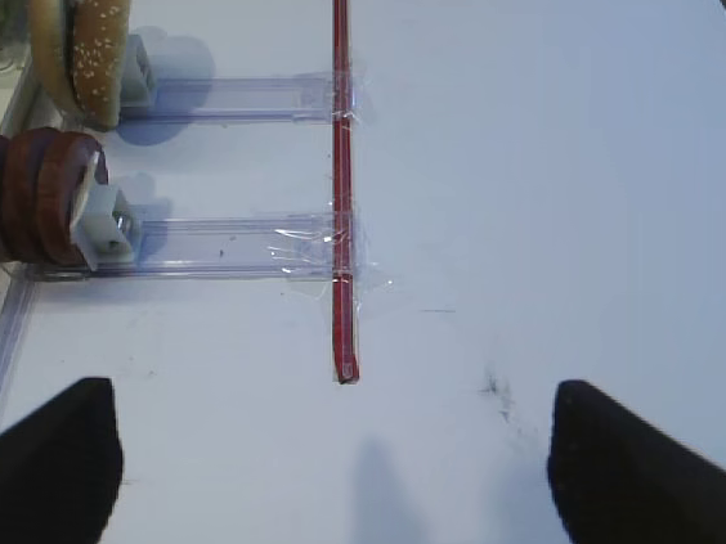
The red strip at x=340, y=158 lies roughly twenty-seven centimetres from the fingertips.
